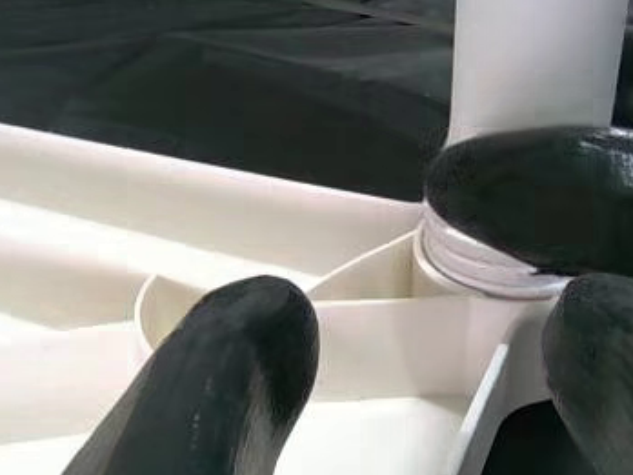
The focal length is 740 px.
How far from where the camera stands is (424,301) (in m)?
0.16

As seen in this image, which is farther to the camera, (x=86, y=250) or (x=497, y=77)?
(x=86, y=250)

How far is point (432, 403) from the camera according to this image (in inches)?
6.43

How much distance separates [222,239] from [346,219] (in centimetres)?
3.8

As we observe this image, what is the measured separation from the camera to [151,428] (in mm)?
64

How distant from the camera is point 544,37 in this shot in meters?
0.14

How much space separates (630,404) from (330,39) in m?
0.32

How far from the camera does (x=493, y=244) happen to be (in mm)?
152

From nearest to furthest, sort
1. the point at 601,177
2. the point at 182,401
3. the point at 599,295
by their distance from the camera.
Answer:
the point at 182,401 → the point at 599,295 → the point at 601,177

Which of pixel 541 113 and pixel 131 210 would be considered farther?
pixel 131 210

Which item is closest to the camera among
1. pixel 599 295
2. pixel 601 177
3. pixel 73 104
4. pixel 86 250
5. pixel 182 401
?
pixel 182 401

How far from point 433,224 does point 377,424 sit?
0.149ft

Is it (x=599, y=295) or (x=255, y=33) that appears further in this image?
(x=255, y=33)

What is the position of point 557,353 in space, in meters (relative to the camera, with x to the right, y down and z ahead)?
(0.032, 0.016, 0.096)

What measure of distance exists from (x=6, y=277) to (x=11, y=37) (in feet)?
0.76

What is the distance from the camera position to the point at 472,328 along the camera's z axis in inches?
6.27

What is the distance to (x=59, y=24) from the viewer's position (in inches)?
16.08

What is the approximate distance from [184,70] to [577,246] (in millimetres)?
245

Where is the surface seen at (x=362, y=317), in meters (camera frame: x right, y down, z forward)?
(0.010, 0.017, 0.159)

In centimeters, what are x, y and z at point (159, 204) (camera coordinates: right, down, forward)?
(-4.5, -0.9, 21.8)

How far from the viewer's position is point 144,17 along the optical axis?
41.9 cm

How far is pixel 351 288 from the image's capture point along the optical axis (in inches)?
6.60

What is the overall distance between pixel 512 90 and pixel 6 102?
24.7cm
